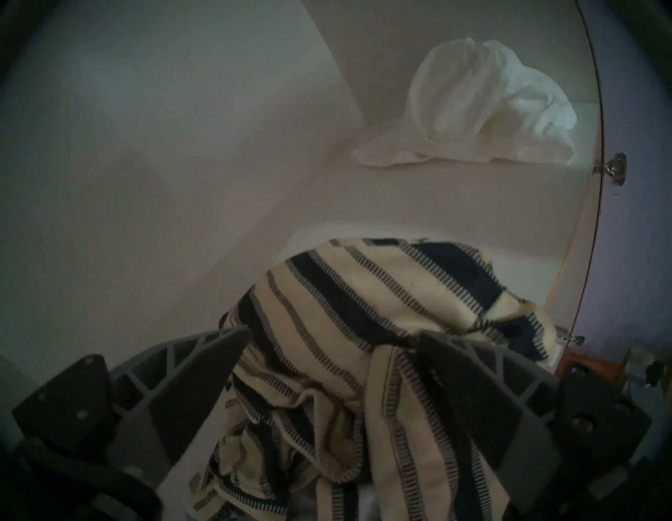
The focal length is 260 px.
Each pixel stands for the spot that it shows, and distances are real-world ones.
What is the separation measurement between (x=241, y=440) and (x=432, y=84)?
438mm

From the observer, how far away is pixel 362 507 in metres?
0.089

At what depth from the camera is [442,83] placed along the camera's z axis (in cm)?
30.6

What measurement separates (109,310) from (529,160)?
27.24 inches

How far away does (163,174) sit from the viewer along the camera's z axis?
42.5cm

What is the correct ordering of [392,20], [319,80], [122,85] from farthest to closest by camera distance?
1. [319,80]
2. [392,20]
3. [122,85]

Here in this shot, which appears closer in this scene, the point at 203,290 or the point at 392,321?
the point at 392,321

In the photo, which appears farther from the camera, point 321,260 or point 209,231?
point 209,231

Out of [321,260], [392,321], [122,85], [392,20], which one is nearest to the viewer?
[392,321]

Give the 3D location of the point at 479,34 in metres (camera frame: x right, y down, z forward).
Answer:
(0.236, -0.362, 0.330)

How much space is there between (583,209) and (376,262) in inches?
8.26

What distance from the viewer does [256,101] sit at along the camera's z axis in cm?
48.6

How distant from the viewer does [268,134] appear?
1.706 feet

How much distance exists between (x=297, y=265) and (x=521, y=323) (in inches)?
4.82

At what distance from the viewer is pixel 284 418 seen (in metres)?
0.129

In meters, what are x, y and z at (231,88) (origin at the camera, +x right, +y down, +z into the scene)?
(-0.197, -0.329, 0.452)

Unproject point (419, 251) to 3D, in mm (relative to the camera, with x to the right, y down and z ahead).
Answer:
(40, -4, 119)

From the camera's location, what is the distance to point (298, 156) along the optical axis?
0.573m

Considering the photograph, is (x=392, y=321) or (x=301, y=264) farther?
(x=301, y=264)

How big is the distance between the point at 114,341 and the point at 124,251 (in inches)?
7.23

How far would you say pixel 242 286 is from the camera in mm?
397

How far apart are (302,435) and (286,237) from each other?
0.350 m

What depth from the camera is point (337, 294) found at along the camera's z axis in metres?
0.135
